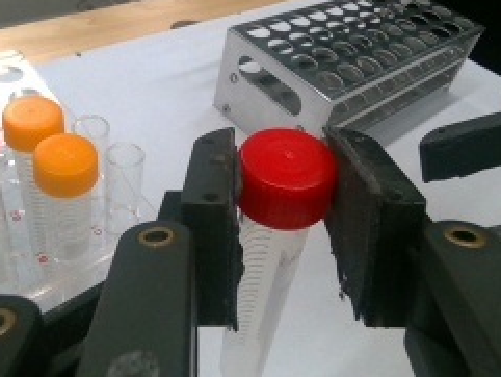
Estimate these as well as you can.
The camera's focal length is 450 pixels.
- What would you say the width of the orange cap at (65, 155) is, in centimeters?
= 1.9
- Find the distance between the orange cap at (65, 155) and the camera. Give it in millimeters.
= 149
